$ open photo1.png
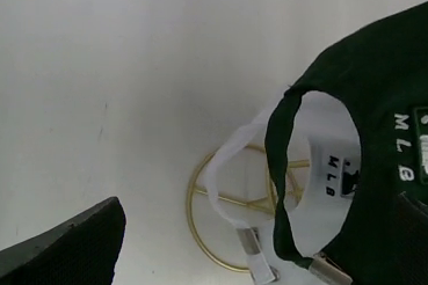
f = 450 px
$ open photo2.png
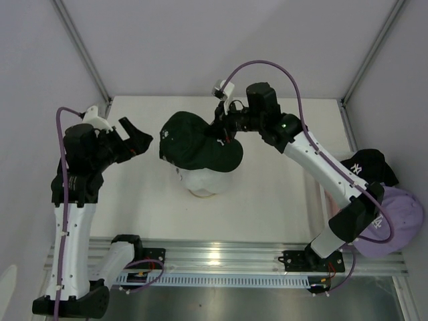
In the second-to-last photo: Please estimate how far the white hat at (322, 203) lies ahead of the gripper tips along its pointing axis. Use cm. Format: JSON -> {"value_cm": 7.9}
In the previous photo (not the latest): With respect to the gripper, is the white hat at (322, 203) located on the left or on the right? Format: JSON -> {"value": "right"}
